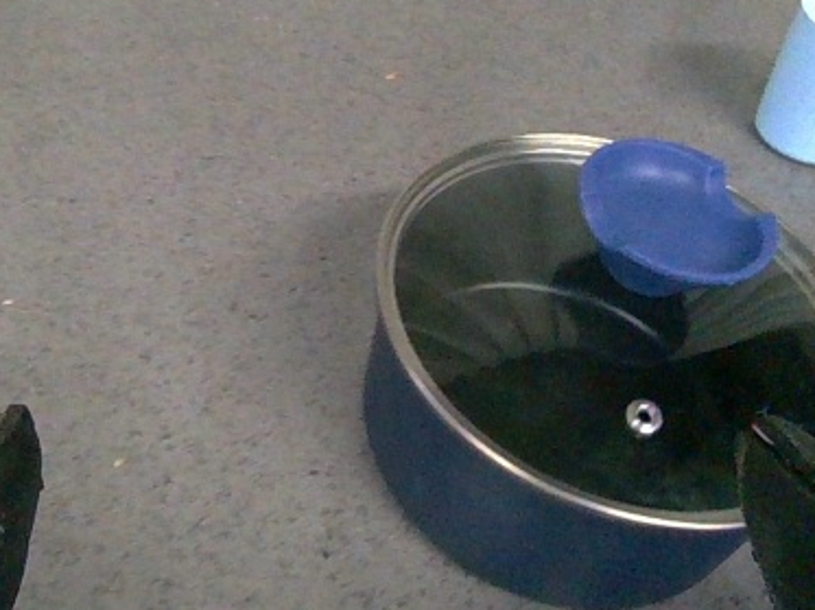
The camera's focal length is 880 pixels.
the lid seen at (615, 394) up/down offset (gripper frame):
6.6 inches down.
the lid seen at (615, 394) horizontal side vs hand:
Right.
